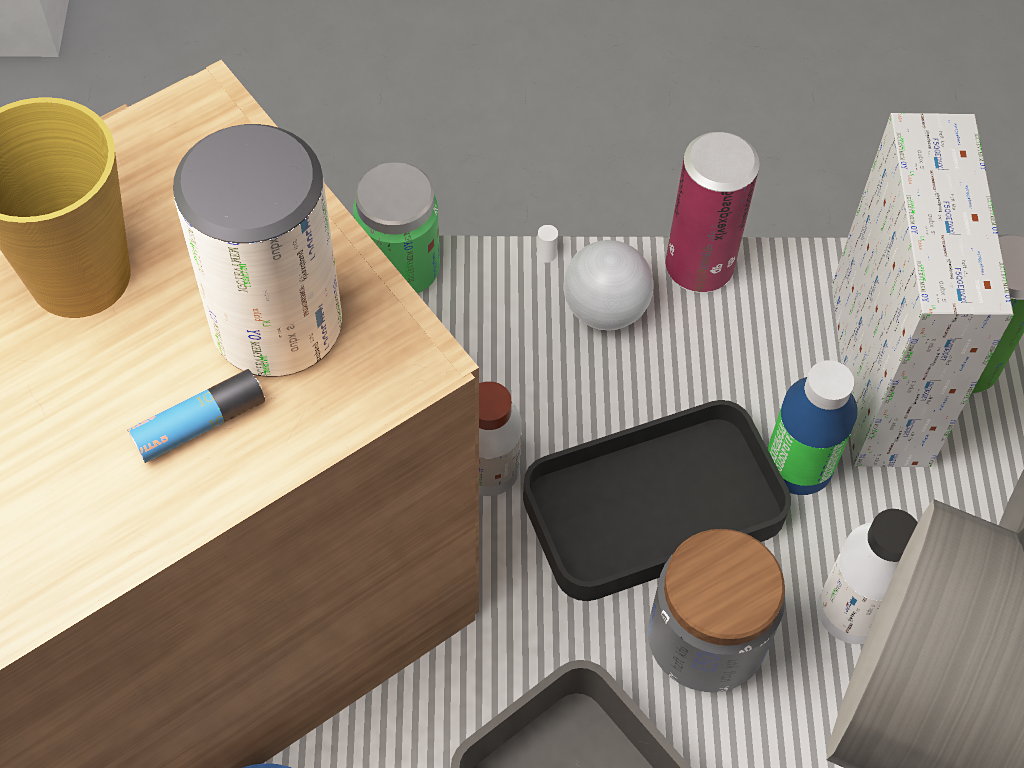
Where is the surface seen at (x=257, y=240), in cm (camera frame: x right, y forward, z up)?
(-11.0, 67.6, 6.2)

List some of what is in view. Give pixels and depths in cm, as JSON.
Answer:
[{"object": "battery", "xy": [196, 415], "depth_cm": 74.7}]

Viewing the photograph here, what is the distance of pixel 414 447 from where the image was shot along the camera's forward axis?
2.612 ft

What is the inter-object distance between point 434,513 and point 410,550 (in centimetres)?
3.2

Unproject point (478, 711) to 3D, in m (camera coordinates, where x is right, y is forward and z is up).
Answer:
(-0.022, 1.024, -0.215)

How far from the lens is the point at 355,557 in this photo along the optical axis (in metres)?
0.852

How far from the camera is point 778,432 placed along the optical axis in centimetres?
107.1

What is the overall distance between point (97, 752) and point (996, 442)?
0.666 meters

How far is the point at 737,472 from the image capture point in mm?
1114

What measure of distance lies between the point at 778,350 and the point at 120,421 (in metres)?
0.566

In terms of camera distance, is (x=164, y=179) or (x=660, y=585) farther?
(x=660, y=585)

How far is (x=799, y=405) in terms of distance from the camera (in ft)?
3.398

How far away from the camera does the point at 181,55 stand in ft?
7.124

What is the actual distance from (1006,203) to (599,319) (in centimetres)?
111.8

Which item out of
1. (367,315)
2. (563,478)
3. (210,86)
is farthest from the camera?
(563,478)

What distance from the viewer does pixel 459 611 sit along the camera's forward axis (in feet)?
3.357

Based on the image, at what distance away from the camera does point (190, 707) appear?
863 millimetres

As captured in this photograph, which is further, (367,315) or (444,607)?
(444,607)
